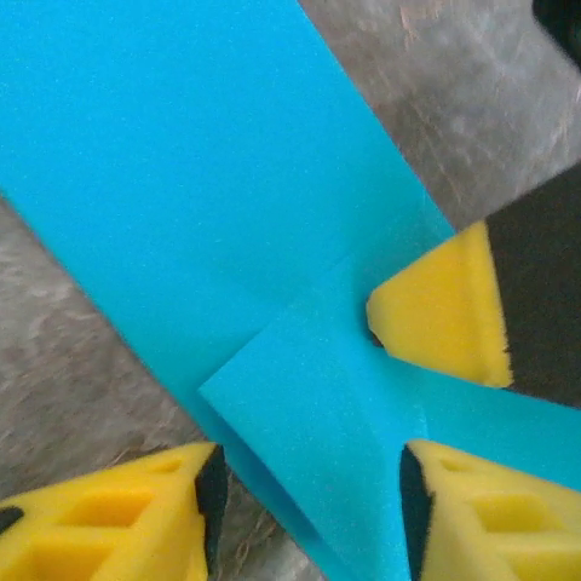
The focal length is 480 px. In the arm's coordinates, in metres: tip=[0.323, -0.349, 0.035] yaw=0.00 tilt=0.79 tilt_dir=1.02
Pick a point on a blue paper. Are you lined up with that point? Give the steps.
Blue paper: pixel (190, 151)
Spot straight below the gripper: (267, 455)
Offset right in the image ≈ -0.021 m
Offset up in the image ≈ 0.071 m
Image right, in the arm's axes = (cos(yaw), sin(yaw)) = (cos(0.00), sin(0.00)) = (1.000, 0.000)
Image up, in the arm's axes = (-sin(yaw), cos(yaw)) = (0.000, 1.000)
Move = offset right · image right + offset up · image up = -0.021 · (1.000, 0.000) + 0.071 · (0.000, 1.000) = (-0.021, 0.071) m
Target = tip + move = (0.323, -0.349) + (-0.021, 0.071) = (0.302, -0.278) m
Length of the move = √((-0.021)² + 0.071²) = 0.074 m
Lined up (within 0.02 m)? 0.074 ≥ 0.02, so no
